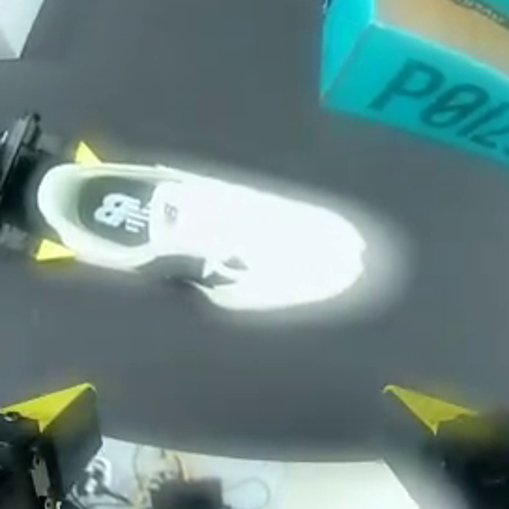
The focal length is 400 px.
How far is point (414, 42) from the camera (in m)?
0.285
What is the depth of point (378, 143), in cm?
43.1
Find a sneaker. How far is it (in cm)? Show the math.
Position in the image: (203, 236)
Edge pixels: (187, 281), (215, 178)
Size in the image = sqrt((215 - 187)^2 + (281 - 178)^2) = 107 px
Real size ≈ 8.9 cm
Distance = focal length * real size / size in the image = 400 * 8.9 / 107 = 33.3 cm
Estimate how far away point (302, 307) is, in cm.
39.5
